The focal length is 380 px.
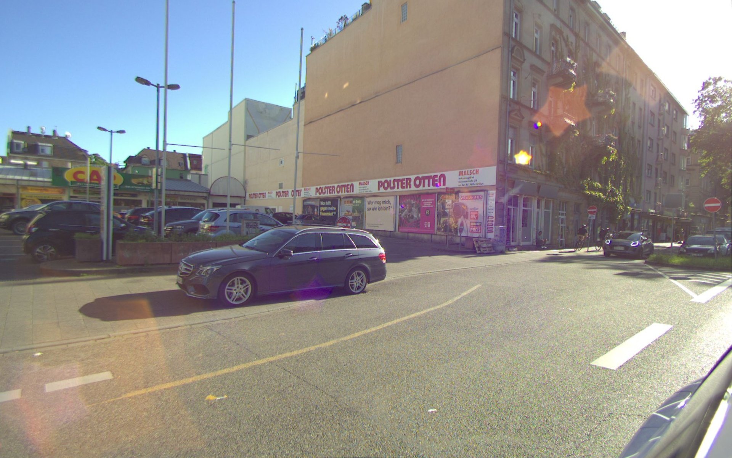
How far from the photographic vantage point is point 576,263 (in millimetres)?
15939

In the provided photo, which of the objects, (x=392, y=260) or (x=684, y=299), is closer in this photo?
(x=684, y=299)

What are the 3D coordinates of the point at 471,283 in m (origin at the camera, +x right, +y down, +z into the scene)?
(2.94, 1.52, 10.12)

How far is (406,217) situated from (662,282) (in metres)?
17.0

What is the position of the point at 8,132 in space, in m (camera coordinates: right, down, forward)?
(-71.52, -17.93, 76.85)

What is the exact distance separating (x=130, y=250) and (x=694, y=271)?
721 inches

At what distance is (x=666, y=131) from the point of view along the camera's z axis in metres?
45.1

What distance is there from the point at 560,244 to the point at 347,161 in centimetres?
1797

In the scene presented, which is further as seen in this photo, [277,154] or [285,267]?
[277,154]

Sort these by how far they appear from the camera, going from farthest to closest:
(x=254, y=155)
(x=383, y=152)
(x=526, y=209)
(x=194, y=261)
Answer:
(x=254, y=155) > (x=383, y=152) > (x=526, y=209) > (x=194, y=261)

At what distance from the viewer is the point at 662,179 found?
44.0 metres

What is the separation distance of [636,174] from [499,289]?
125ft

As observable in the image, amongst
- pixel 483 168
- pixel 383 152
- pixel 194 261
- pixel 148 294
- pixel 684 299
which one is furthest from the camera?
pixel 383 152

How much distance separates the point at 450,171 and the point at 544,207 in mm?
6987

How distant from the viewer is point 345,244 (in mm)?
8789

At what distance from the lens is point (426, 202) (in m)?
25.2

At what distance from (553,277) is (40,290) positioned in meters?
12.8

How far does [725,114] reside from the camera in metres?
48.0

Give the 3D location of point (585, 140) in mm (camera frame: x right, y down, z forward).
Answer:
(16947, -6114, 28639)

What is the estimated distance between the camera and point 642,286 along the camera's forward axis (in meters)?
9.96

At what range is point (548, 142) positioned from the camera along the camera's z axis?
24538 mm

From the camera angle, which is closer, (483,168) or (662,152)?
(483,168)

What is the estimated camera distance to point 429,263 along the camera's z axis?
1439cm
